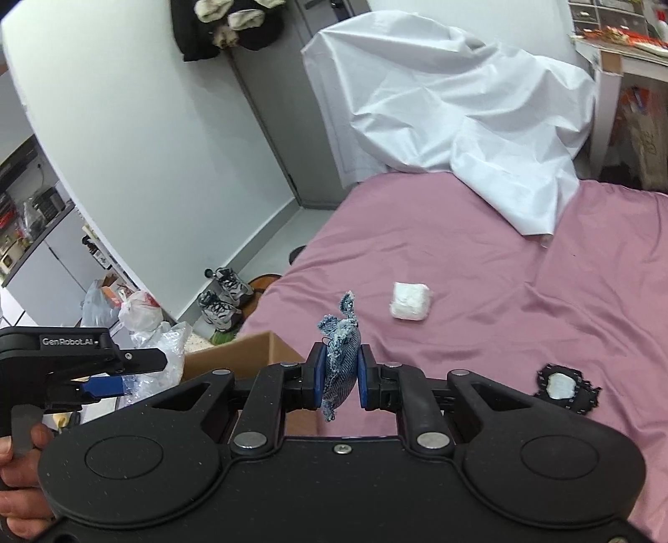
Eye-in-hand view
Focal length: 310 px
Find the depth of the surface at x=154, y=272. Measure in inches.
44.8 inches
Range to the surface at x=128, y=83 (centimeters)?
83.8 centimeters
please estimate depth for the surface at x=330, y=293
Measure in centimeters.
43.1 centimeters
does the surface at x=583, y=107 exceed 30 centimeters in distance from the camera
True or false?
true
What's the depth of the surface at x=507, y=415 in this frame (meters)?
0.061 meters
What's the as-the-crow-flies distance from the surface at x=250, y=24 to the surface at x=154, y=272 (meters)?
1.042 meters
